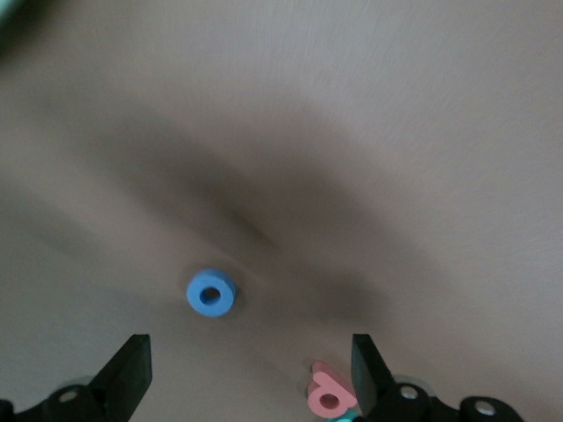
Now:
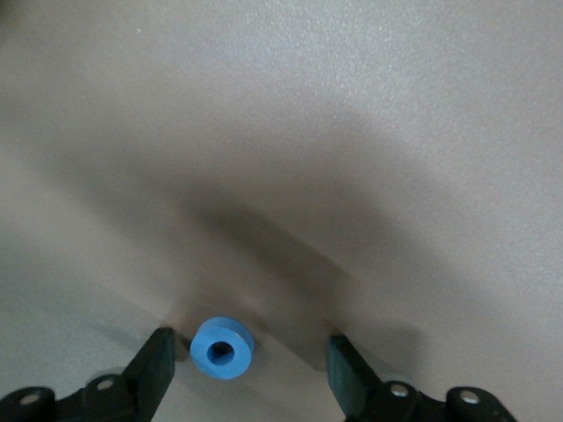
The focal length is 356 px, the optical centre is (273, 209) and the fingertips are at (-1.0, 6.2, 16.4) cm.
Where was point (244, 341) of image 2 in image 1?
[228, 287]
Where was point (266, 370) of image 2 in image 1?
[246, 309]
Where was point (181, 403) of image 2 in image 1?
[179, 335]
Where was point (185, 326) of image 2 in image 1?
[181, 274]
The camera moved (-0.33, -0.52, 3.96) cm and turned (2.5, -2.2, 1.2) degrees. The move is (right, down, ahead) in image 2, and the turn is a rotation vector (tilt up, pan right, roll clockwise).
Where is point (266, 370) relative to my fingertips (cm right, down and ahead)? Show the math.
Match in image 1: (246, 309)
Lens distortion: small
With the camera's turn undone = (246, 309) rotated by (-2.5, 2.2, -1.2) degrees = (262, 326)
Shift in y = 326 − 370 = -44 px
Pixels from centre = 326 − 209 = 117 px
Depth = (focal length × move down − pixels from centre × move ahead) ÷ shift = (356 × (-0.52) − 117 × 3.96) ÷ (-44) = (-185.12 − 463.32) ÷ (-44) = -648.44 ÷ (-44) = 14.7 cm
Right of the camera = (x − centre x) × depth ÷ focal length = (266 − 273) × 14.7 ÷ 356 = -0.3 cm
Down from the camera = (y − centre y) × depth ÷ focal length = (370 − 209) × 14.7 ÷ 356 = 6.6 cm
From the fingertips = (right, down, depth) − fingertips = (-0.3, 6.6, 14.7) − (-1.0, 6.2, 16.4) = (0.7, 0.4, -1.7) cm
Between the fingers? yes
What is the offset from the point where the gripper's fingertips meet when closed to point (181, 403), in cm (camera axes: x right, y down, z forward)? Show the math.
Match in image 1: (179, 335)
Lens distortion: small
With the camera's turn undone = (179, 335) rotated by (-2.5, 2.2, -1.2) degrees = (195, 353)
Shift in y = 353 − 403 = -50 px
Pixels from centre = 353 − 209 = 144 px
Depth = (focal length × move down − pixels from centre × move ahead) ÷ shift = (356 × (-0.52) − 144 × 3.96) ÷ (-50) = (-185.12 − 570.24) ÷ (-50) = -755.36 ÷ (-50) = 15.1 cm
Right of the camera = (x − centre x) × depth ÷ focal length = (181 − 273) × 15.1 ÷ 356 = -3.9 cm
Down from the camera = (y − centre y) × depth ÷ focal length = (403 − 209) × 15.1 ÷ 356 = 8.2 cm
From the fingertips = (right, down, depth) − fingertips = (-3.9, 8.2, 15.1) − (-1.0, 6.2, 16.4) = (-2.9, 2.0, -1.3) cm
Between the fingers? no
